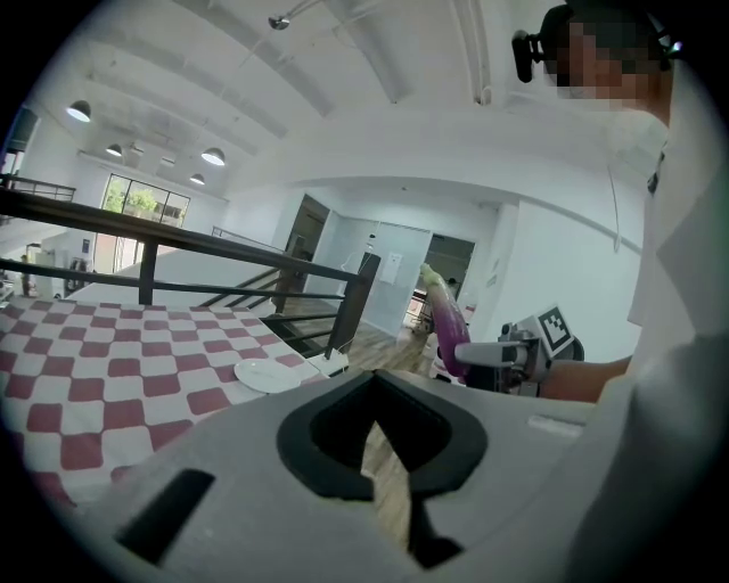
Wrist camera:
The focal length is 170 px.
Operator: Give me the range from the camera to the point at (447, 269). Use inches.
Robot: 167.9
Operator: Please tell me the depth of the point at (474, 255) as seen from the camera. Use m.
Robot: 2.948
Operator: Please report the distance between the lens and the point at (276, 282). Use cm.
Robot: 249.1
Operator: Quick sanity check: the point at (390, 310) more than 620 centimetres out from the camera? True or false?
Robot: false
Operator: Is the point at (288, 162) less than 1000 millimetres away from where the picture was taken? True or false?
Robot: false
